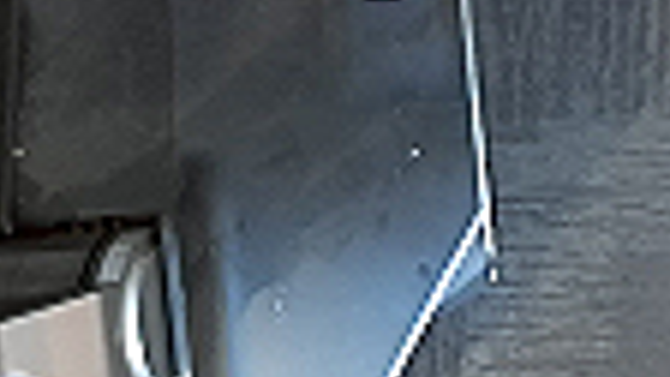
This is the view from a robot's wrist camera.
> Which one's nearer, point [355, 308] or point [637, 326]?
Point [355, 308] is closer.
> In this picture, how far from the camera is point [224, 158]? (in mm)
Close to 418 mm.
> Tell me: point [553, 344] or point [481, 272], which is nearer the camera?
Point [481, 272] is in front.
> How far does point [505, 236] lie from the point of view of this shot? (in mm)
Point [505, 236] sits about 678 mm away.
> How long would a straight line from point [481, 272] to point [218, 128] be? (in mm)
Straight line: 234 mm.
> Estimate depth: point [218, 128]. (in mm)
It's 420 mm away.
